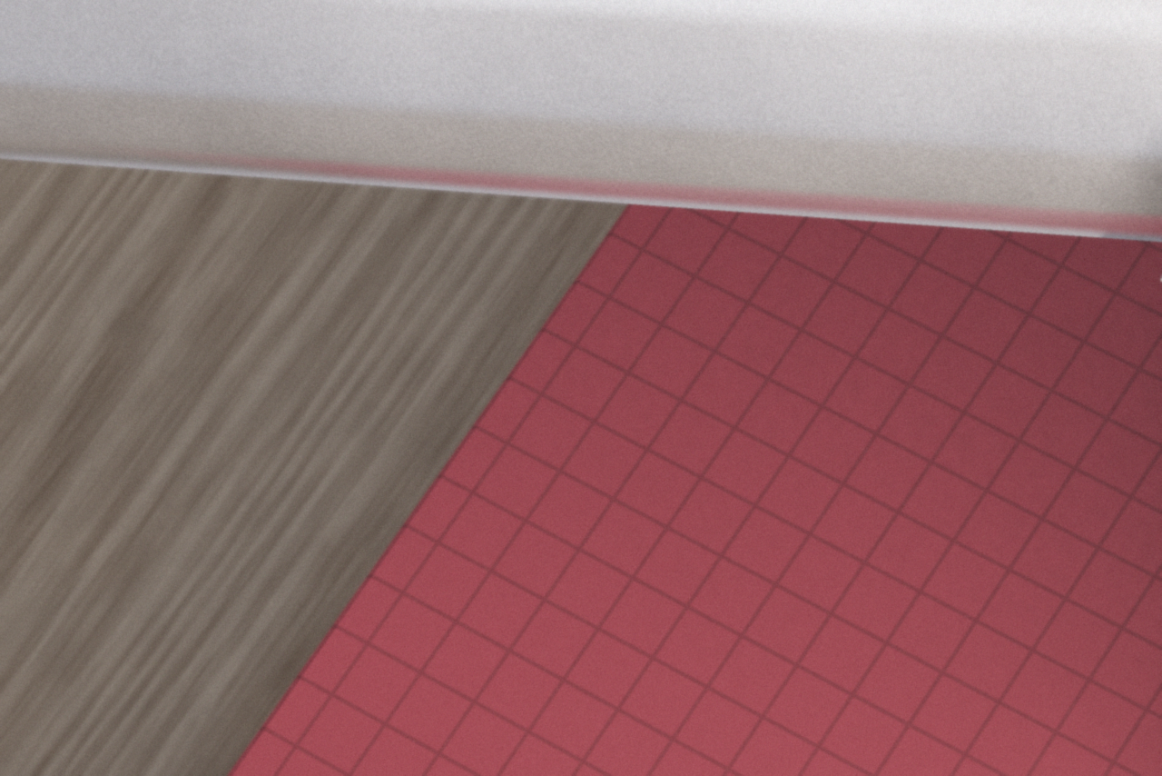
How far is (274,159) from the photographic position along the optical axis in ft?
3.021

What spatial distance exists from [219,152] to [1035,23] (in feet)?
0.517

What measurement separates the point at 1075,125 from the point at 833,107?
4.1 cm

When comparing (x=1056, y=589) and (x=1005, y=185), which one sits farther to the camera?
(x=1056, y=589)

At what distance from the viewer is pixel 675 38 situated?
87.0 cm

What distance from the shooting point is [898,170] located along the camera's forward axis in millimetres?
872

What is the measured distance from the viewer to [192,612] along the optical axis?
2245 millimetres

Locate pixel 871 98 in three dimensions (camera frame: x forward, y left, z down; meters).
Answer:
(0.863, -0.048, -0.048)

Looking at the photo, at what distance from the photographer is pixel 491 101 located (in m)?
0.888

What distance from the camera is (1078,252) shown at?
4.460 feet

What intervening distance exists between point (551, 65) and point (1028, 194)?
83 millimetres

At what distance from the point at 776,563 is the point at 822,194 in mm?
449

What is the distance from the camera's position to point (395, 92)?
0.893 meters

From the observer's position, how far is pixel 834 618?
51.92 inches

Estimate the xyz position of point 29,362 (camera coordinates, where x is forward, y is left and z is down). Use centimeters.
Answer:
(231.2, 24.4, -1.1)

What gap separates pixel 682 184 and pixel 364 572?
1360 millimetres

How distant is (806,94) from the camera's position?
2.843 ft

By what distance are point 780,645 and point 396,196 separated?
1032mm

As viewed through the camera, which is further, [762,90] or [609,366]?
[609,366]

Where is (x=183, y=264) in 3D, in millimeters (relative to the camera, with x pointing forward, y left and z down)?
(2326, 177, -55)

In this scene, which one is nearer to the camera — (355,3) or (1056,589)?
(355,3)
